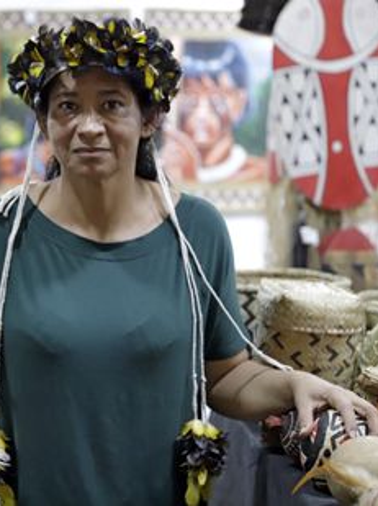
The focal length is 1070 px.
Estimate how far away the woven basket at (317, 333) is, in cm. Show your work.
Endpoints: (258, 328), (366, 328)
True size ≈ 20.0 cm
Apparent size = 366 - 258 = 108 px
Distance from the camera = focal length × true size / apparent size = 1070 × 20.0 / 108 = 198.1 cm
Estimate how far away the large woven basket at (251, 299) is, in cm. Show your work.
Endpoints: (247, 328), (348, 278)
True size ≈ 25.1 cm
Apparent size = √((348 - 247)² + (328 - 278)²) = 113 px
Distance from the camera = focal length × true size / apparent size = 1070 × 25.1 / 113 = 237.7 cm
